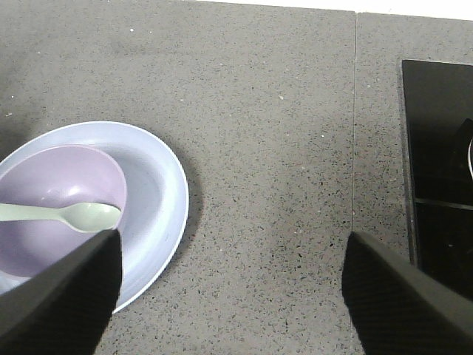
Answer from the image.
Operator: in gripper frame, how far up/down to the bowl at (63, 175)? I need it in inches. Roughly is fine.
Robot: The gripper's vertical error to the bowl at (63, 175), expressed in its own frame, is 3 in down.
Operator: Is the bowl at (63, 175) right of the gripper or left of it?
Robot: From what I can see, left.
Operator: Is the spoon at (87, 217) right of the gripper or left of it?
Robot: From what I can see, left.
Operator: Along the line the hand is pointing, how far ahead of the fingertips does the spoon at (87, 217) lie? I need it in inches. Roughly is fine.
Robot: Roughly 9 in ahead of the tips.
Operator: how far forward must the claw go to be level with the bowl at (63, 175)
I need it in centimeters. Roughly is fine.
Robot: Looks like 27 cm.
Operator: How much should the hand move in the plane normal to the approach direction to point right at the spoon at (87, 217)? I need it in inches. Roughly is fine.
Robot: Move the gripper 6 in left and 4 in down.
